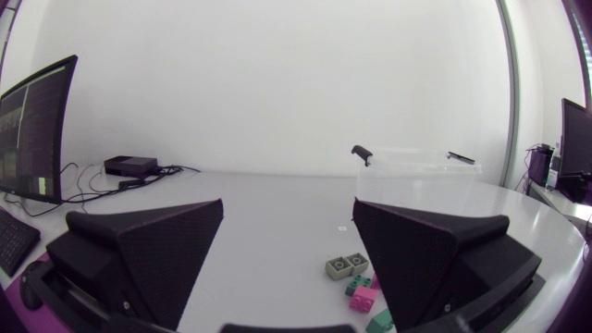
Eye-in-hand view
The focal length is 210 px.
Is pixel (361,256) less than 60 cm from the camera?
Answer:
Yes
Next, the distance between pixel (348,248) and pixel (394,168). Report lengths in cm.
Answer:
17.7 cm
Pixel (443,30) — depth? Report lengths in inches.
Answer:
27.0 in
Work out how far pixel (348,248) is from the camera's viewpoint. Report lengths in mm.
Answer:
363 mm
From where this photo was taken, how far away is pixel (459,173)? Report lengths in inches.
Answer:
11.8 in
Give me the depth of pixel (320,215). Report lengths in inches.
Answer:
19.9 in
